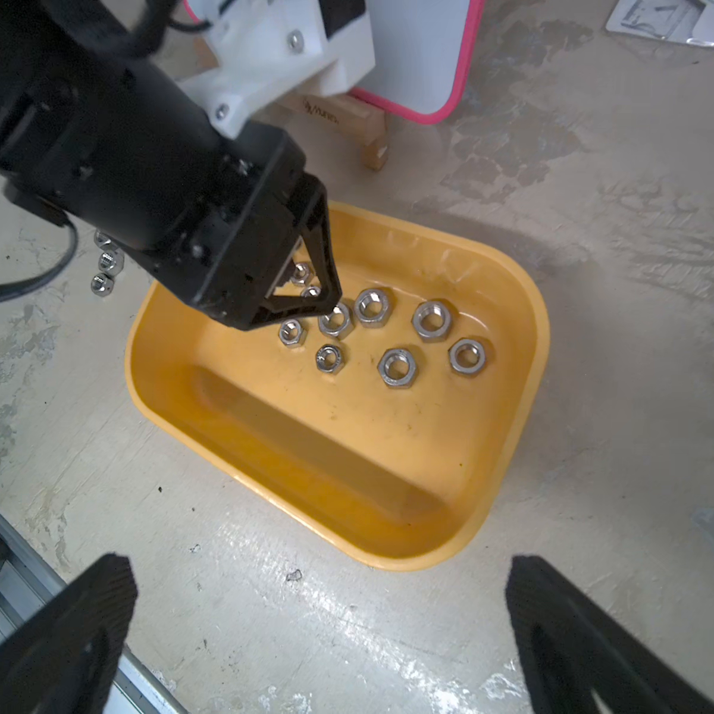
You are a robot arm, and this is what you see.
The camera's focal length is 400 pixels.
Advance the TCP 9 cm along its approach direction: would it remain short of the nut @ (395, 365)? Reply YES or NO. YES
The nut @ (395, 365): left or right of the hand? right
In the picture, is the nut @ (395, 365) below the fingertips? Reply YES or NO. NO
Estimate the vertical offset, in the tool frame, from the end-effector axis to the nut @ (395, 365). 4.3 cm down
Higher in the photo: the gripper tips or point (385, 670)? the gripper tips
